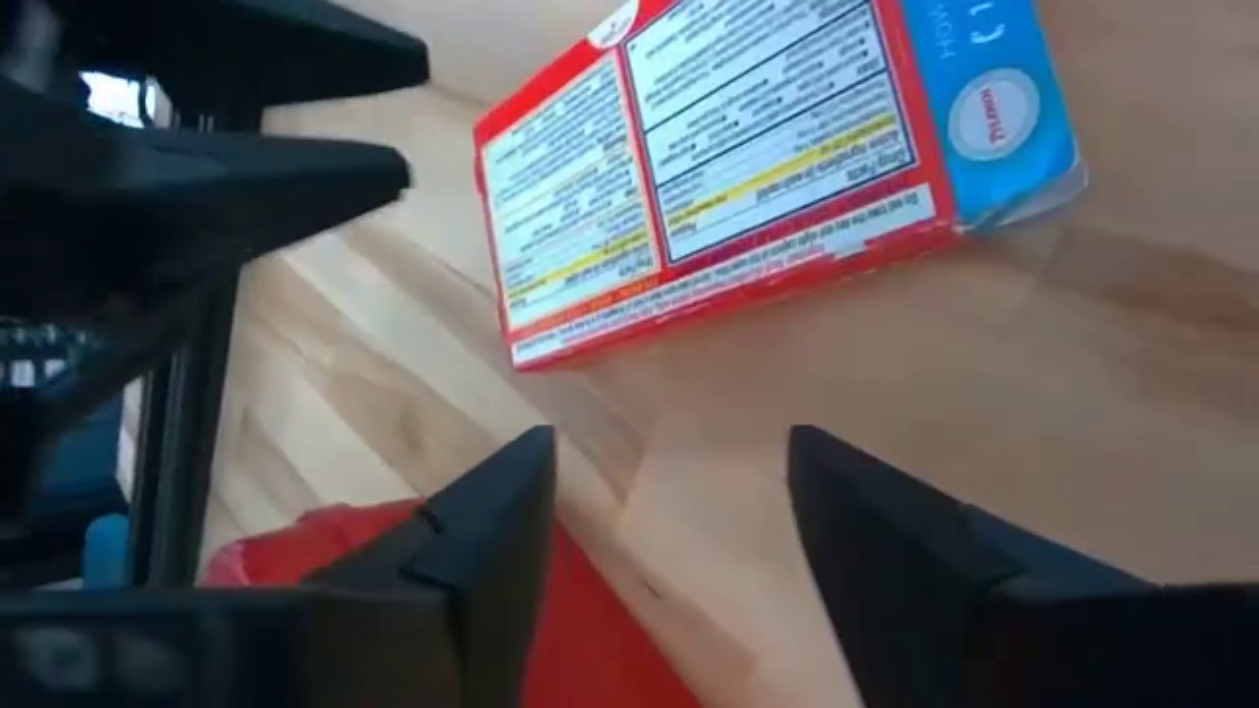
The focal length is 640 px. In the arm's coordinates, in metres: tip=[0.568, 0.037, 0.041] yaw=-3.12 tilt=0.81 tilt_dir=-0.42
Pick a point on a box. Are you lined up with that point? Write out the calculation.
Box: at (758, 146)
Going straight down, the gripper lands at: (818, 430)
Gap right in the image ≈ -0.010 m
Gap up in the image ≈ 0.063 m
Image right, in the arm's axes = (cos(yaw), sin(yaw)) = (cos(-3.12), sin(-3.12)) = (-1.000, -0.022)
Image up, in the arm's axes = (-sin(yaw), cos(yaw)) = (0.022, -1.000)
Move = gap right × image right + gap up × image up = -0.010 × (-1.000, -0.022) + 0.063 × (0.022, -1.000) = (0.011, -0.063) m
Target = tip + move = (0.568, 0.037) + (0.011, -0.063) = (0.579, -0.026) m
Distance to move = √(0.011² + (-0.063)²) = 0.064 m
Lined up (within 0.02 m)? 0.064 ≥ 0.02, so no
